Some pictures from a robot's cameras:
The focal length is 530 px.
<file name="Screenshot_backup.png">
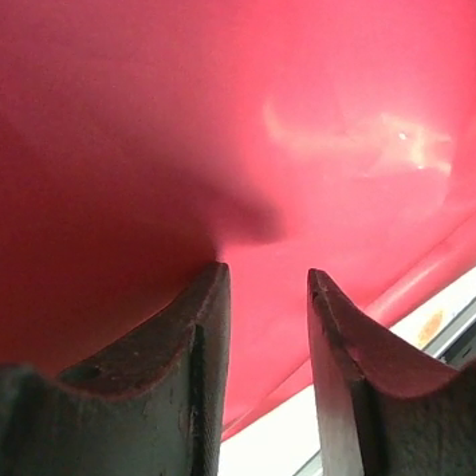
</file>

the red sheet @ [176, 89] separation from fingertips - 6 cm
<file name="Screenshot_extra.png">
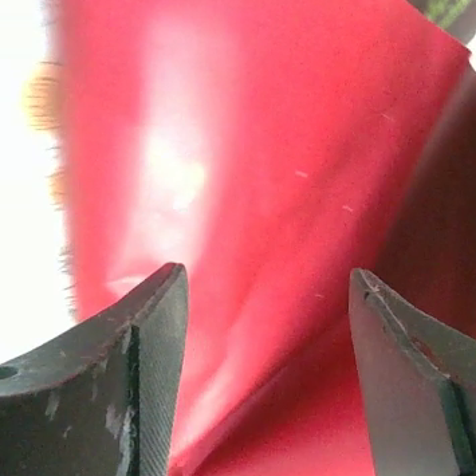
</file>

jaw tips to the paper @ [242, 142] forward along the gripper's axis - 11 cm
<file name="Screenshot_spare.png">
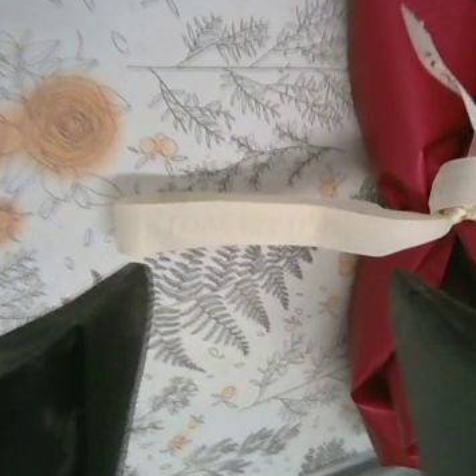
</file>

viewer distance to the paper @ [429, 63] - 27 cm
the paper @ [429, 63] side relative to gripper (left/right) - Right
